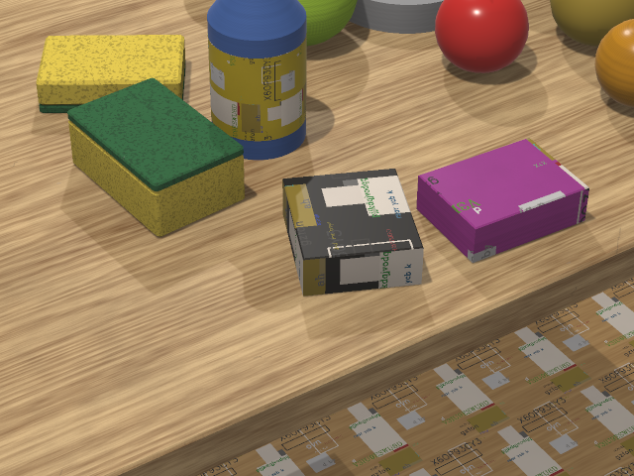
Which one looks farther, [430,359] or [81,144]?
[81,144]

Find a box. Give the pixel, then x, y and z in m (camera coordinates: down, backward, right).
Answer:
[352,232], at (-0.003, -0.895, 0.021)

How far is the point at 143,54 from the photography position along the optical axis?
1056 millimetres

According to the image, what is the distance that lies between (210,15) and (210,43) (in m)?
0.02

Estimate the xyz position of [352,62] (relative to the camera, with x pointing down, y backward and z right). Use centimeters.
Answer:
(-12.5, -109.7, 2.5)

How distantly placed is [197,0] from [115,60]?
14.0 centimetres

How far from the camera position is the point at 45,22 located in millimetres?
1139

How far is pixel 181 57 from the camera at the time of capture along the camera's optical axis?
1.06 meters

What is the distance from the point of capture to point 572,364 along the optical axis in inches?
88.01

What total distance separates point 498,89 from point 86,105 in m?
0.29

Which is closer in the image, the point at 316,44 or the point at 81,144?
the point at 81,144

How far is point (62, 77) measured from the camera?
1.03 metres

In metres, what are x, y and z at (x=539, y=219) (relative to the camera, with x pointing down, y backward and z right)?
(-0.011, -0.927, 0.134)

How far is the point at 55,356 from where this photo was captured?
85.1cm

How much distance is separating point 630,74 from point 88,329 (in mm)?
402

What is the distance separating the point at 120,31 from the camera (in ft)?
3.71

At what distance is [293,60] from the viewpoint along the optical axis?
967mm

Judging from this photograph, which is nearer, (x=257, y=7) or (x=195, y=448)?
(x=195, y=448)
